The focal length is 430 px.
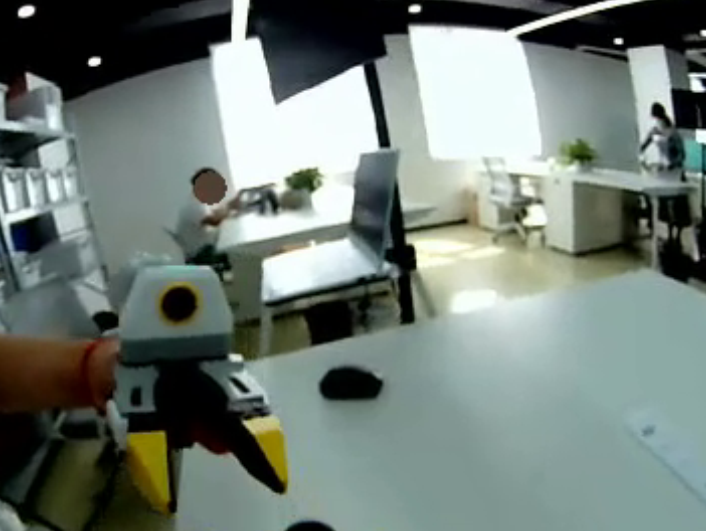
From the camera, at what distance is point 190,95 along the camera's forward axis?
414.1 centimetres

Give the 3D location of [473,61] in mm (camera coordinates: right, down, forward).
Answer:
(1572, -2626, 4858)

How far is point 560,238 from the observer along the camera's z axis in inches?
153.60

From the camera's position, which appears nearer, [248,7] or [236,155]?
[248,7]

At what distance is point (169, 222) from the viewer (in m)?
4.300

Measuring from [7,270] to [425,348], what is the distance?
1.903 meters

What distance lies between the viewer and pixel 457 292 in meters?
3.198

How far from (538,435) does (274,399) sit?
0.402 metres

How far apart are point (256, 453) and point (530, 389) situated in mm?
480

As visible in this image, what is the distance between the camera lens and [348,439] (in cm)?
52.8

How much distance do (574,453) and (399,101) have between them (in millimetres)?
4840

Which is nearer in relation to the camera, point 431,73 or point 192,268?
point 192,268

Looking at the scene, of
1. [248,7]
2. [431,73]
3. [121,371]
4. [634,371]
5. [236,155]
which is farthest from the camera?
[431,73]

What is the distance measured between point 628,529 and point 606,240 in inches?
166.41

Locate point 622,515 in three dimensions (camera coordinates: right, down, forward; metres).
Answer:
(0.298, 0.242, 0.328)

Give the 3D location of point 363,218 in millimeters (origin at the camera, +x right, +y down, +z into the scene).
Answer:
(26, -116, 1045)

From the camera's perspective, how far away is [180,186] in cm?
426.3

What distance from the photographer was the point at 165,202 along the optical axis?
4254mm

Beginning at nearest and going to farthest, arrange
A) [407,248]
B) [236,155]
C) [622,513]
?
[622,513] → [407,248] → [236,155]

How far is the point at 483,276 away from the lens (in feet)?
11.388

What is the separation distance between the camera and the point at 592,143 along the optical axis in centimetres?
529.3

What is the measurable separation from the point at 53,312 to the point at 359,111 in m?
3.873

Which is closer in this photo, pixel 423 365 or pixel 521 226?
pixel 423 365
